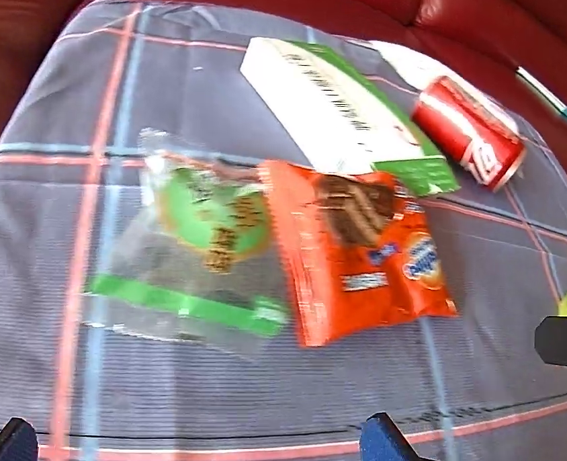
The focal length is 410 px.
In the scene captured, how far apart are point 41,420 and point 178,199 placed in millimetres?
101

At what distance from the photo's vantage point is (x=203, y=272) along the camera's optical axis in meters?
0.156

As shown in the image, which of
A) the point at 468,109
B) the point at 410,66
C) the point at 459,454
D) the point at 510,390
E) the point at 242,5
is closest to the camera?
the point at 459,454

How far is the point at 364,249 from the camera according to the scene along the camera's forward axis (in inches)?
7.40

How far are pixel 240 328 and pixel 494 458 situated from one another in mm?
153

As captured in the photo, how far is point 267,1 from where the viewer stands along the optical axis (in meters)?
0.624

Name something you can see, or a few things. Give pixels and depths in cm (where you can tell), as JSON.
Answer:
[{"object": "red soda can", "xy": [471, 134], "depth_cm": 29.8}, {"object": "orange snack packet", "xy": [360, 251], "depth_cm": 18.6}, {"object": "green-and-white box", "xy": [340, 110], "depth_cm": 25.1}, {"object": "clear green-printed bag", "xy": [199, 251]}]

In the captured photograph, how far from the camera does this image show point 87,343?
14.2 centimetres

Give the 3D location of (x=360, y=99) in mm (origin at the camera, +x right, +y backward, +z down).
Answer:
(55, -271, -90)

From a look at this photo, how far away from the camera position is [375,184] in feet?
0.673

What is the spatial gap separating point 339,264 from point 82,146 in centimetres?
15.1

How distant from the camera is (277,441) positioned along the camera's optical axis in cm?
14.5

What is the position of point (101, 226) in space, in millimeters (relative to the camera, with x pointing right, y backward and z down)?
(-83, -179, -4)

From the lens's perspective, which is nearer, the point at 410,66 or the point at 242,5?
the point at 410,66

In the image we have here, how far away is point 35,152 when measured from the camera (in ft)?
0.641

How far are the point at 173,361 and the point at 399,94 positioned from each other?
33.5 cm

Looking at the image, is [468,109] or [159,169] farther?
[468,109]

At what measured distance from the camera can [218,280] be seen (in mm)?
157
